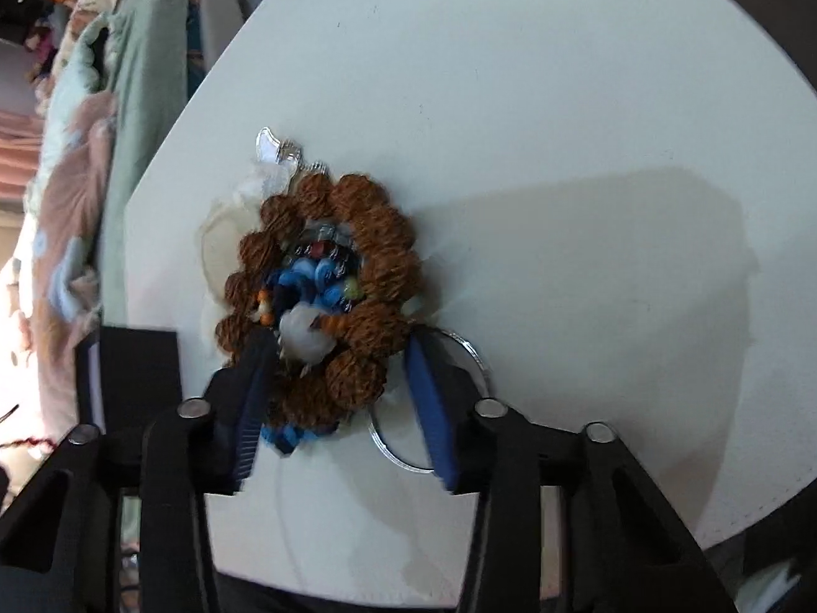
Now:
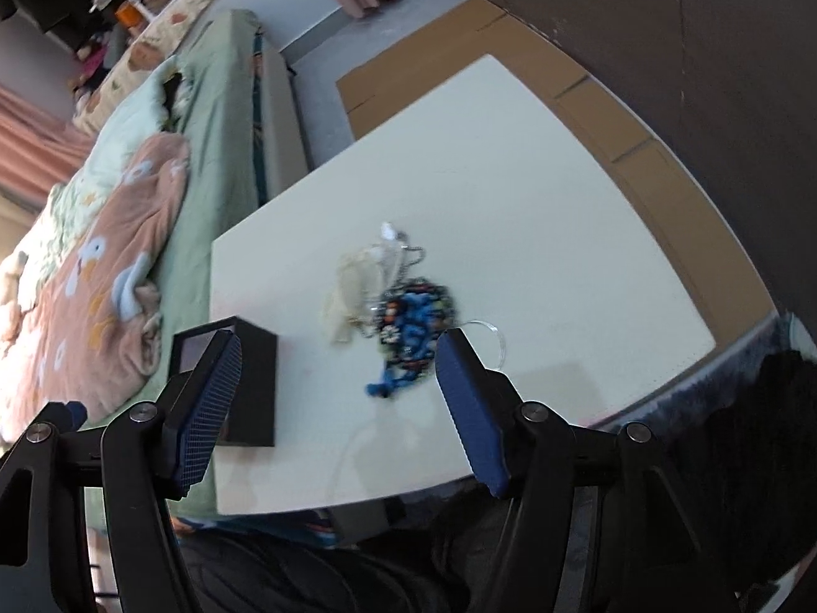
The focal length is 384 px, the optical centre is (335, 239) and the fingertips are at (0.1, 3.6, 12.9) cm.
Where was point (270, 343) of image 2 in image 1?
[167, 346]
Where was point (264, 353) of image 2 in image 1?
[156, 365]
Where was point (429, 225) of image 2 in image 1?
[335, 118]
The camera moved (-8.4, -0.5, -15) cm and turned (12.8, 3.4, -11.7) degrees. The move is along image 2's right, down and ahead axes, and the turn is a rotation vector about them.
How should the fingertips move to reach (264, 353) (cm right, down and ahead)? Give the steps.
In image 1: (156, 365)
Lens distortion: too large to triangulate
Estimated depth ≈ 34.5 cm
Right of the camera ≈ -6.7 cm
Down from the camera ≈ 10.8 cm
From the fingertips = (right, down, depth) - fingertips = (-6.7, 10.8, 34.5) - (0.1, 3.6, 12.9) = (-6.8, 7.2, 21.6) cm
Between the fingers? no
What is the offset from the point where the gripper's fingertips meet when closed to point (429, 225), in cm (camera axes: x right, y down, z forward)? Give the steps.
In image 1: (335, 118)
Lens distortion: small
Corrected for the turn = (335, 118) rotated by (-12.8, -3.4, 11.7) degrees = (328, 207)
Disparity in x = 328 - 429 = -101 px
Pixels from centre = 328 - 335 = -7 px
Depth = (focal length · move right - pixels from centre · move ahead) / disparity = (384 · (-8.4) - (-7) · (-15)) / (-101) = (-3225.6 - 105) / (-101) = -3330.6 / (-101) = 33.0 cm
Right of the camera = (x - centre x) · depth / focal length = (429 - 335) · 33.0 / 384 = 8.1 cm
Down from the camera = (y - centre y) · depth / focal length = (225 - 239) · 33.0 / 384 = -1.2 cm
From the fingertips = (right, down, depth) - fingertips = (8.1, -1.2, 33.0) - (0.1, 3.6, 12.9) = (8.0, -4.8, 20.1) cm
Between the fingers? no
